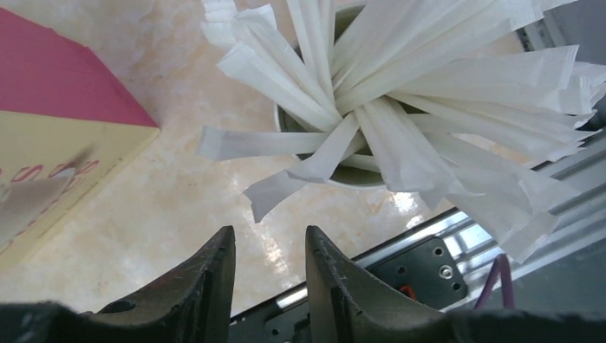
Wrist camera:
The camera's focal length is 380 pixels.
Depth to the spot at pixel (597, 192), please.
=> 37.8 cm
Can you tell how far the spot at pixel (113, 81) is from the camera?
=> 33.8 cm
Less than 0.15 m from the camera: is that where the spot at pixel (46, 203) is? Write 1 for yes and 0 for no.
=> 0
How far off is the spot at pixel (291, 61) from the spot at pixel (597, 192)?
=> 36.7 cm
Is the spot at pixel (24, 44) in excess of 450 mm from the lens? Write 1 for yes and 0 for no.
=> 0
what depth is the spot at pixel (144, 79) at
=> 35.7 cm
